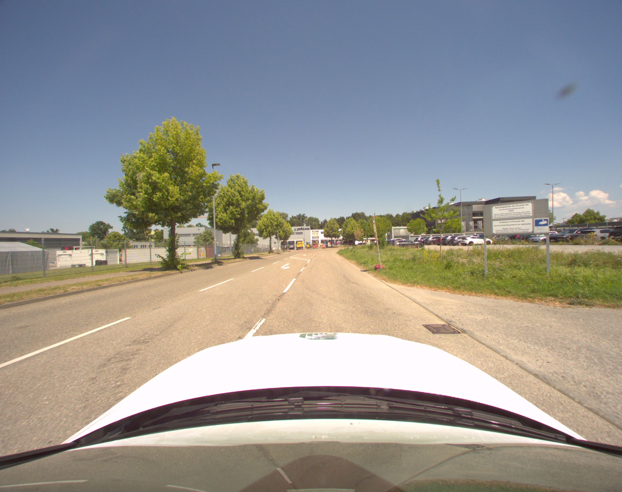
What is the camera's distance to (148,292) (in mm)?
7867

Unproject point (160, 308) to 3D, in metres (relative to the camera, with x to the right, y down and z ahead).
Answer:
(-3.85, 1.56, 5.79)

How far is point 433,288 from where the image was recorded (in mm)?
7446

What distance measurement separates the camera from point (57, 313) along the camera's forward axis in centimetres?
543

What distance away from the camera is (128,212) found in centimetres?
1392

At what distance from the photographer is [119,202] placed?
12.9 meters

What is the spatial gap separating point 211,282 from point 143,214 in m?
5.70

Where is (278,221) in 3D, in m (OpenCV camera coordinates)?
(-6.42, -3.91, 40.47)

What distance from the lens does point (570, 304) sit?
504 centimetres

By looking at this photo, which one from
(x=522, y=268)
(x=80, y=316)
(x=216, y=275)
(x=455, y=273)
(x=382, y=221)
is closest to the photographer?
(x=80, y=316)

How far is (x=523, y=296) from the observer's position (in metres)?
5.86

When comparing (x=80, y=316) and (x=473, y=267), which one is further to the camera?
(x=473, y=267)

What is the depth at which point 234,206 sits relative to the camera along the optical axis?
22833 millimetres

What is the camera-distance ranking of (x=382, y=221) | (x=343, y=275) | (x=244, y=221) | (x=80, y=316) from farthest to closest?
(x=382, y=221) > (x=244, y=221) > (x=343, y=275) > (x=80, y=316)

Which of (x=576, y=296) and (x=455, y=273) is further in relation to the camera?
(x=455, y=273)

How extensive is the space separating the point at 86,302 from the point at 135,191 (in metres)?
8.26

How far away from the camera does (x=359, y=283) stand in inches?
358

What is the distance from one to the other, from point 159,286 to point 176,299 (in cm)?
305

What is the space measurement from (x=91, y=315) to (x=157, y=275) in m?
6.80

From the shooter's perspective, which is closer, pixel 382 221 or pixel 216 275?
pixel 216 275

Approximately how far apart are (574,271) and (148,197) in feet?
52.9

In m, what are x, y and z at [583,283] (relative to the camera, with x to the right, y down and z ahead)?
(6.51, 0.93, 5.65)

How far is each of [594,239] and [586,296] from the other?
26733 mm
